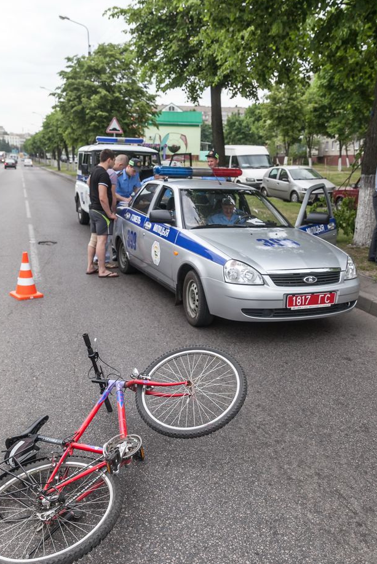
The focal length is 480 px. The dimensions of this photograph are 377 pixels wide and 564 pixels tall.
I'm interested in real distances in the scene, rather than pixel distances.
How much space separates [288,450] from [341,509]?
58 centimetres

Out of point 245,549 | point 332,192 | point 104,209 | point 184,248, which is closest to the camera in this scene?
point 245,549

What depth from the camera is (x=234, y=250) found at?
5.13 m

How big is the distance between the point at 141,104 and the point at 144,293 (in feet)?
70.0

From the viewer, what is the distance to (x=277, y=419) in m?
3.53

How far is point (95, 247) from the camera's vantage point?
26.4ft

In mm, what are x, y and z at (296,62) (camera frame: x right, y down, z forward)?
(2392, -4865, 10796)

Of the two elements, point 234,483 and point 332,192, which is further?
point 332,192

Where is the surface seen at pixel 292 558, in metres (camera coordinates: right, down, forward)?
(0.49, 1.31, 2.26)

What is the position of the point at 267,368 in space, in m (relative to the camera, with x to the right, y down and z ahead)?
(0.73, 0.79, 4.40)

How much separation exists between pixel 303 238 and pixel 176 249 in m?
1.52

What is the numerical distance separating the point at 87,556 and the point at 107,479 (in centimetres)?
36

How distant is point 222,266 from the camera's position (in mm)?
4935

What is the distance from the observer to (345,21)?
7450mm

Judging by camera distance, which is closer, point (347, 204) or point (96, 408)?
point (96, 408)

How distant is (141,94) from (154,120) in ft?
5.10

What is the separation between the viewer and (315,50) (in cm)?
923

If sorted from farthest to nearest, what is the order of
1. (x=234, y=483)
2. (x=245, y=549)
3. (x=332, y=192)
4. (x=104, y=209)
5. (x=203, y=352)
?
(x=332, y=192) → (x=104, y=209) → (x=203, y=352) → (x=234, y=483) → (x=245, y=549)

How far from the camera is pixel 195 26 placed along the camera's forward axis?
1646 cm

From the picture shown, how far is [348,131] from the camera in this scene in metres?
25.2

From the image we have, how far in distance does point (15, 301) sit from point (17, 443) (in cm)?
416

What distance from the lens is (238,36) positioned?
29.5ft

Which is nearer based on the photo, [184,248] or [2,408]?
[2,408]
